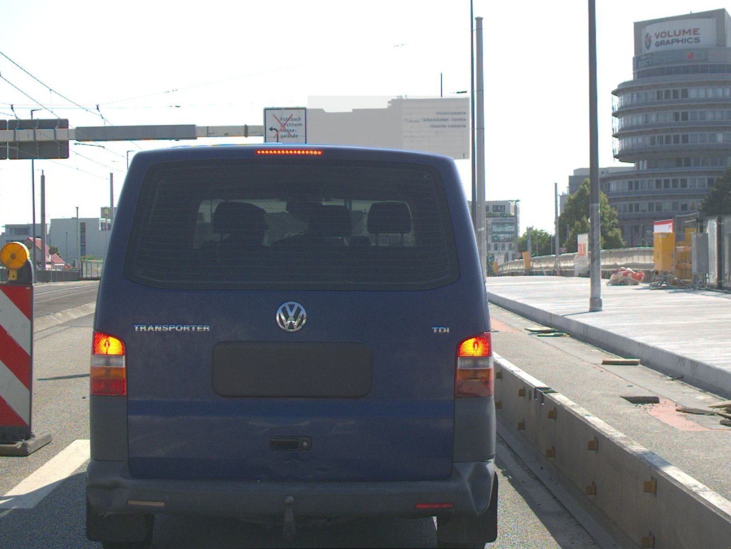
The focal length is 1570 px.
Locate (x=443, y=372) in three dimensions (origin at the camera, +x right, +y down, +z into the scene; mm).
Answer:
(332, 415, 6699)

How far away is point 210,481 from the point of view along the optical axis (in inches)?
264

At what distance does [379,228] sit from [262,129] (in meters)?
72.6

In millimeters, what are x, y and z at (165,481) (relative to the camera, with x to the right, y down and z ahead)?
(-859, 882, 6701)

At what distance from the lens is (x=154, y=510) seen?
6.63 metres

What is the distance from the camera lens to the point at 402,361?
265 inches

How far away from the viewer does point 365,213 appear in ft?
22.1

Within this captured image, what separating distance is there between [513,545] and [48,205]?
15.8 ft

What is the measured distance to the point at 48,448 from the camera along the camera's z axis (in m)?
11.2

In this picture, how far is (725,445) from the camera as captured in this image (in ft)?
39.9

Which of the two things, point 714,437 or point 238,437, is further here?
point 714,437

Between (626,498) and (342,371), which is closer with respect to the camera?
(342,371)

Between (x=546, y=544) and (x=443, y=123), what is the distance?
71.1 meters

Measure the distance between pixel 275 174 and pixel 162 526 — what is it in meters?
2.00

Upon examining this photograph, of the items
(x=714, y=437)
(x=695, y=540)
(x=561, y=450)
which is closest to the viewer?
(x=695, y=540)

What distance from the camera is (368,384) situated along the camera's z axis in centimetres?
676

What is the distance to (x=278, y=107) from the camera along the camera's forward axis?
78.6m

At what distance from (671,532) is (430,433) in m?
1.16

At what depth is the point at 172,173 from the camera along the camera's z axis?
6690 millimetres

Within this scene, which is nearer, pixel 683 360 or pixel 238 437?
pixel 238 437

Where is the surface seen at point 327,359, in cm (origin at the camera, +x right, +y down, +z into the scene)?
(-16, 36, 664)

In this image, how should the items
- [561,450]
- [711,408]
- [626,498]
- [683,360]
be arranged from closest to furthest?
[626,498] < [561,450] < [711,408] < [683,360]

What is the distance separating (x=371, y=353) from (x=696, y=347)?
14.3 m
